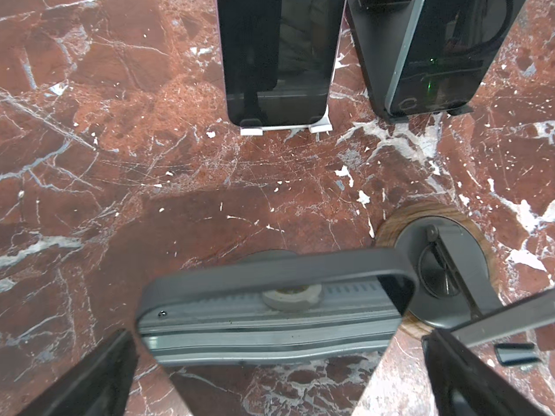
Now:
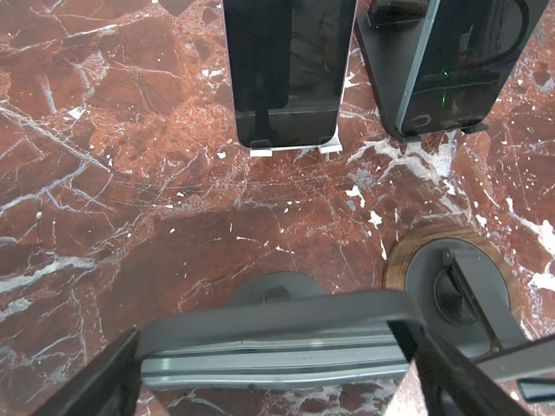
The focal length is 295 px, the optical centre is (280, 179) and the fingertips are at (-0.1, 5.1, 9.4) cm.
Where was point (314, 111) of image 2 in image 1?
[304, 95]
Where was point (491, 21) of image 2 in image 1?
[476, 8]
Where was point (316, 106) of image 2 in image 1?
[305, 91]
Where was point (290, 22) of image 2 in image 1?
[280, 4]
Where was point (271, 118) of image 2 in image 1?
[260, 100]
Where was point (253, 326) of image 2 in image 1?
[248, 282]
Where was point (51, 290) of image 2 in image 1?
[37, 270]
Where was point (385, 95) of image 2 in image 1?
[374, 76]
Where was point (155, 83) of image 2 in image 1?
[141, 59]
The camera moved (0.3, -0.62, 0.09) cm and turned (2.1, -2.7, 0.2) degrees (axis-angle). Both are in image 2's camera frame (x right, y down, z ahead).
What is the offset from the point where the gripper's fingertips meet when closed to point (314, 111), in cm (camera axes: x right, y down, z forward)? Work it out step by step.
Match in image 1: (304, 95)
Lens distortion: small, but non-square pixels can throw off triangulation
Estimated depth ≈ 19.8 cm
Right of the camera ≈ 2.3 cm
Down from the camera ≈ -4.2 cm
Offset = (right, down, depth) - fingertips = (2.3, -4.2, 19.8) - (-0.1, 5.1, 9.4) = (2.4, -9.3, 10.4) cm
Would closing now pinch that exact spot? no
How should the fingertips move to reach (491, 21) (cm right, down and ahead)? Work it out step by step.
Match in image 1: (476, 8)
Lens distortion: small, but non-square pixels can throw off triangulation
Estimated depth ≈ 17.0 cm
Right of the camera ≈ 12.2 cm
Down from the camera ≈ -8.5 cm
Offset = (right, down, depth) - fingertips = (12.2, -8.5, 17.0) - (-0.1, 5.1, 9.4) = (12.3, -13.6, 7.6) cm
Would closing now pinch that exact spot? no
